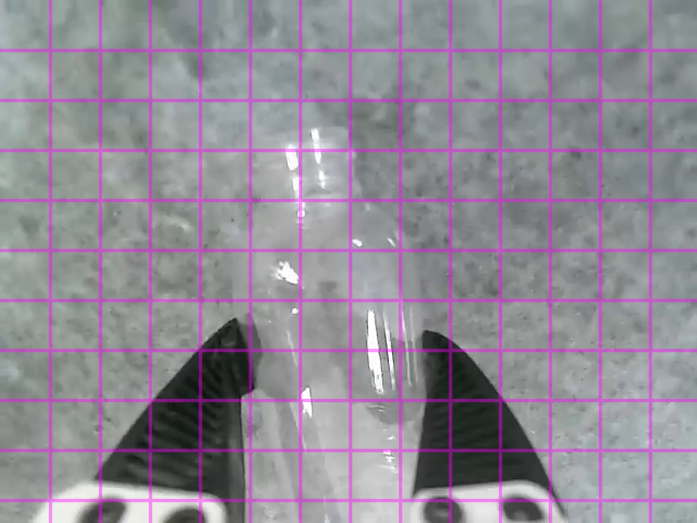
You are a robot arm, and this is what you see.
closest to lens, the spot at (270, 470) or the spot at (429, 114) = the spot at (429, 114)
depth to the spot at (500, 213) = 12.5 centimeters
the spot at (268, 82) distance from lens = 11.1 centimeters
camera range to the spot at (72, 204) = 12.2 centimeters
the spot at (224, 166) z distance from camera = 11.9 centimeters
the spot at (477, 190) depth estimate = 12.2 centimeters
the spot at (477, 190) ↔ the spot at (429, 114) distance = 2.2 centimeters
